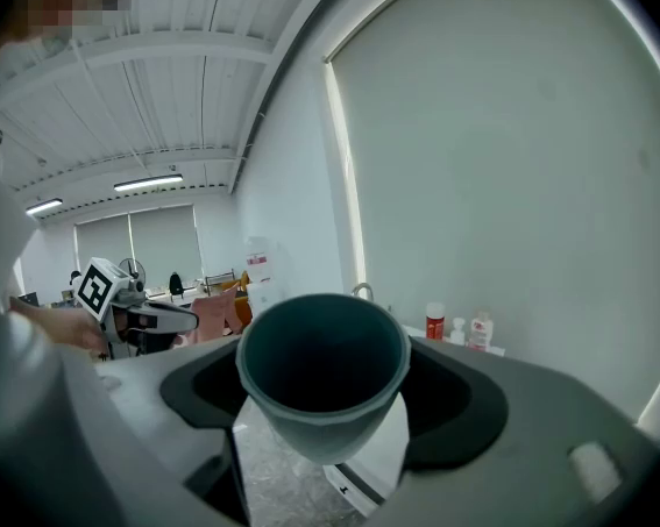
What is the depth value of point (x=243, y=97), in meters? It's about 1.305 m away.
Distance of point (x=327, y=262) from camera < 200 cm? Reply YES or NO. YES
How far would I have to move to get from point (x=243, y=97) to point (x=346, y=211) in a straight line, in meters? Approximately 1.834 m.
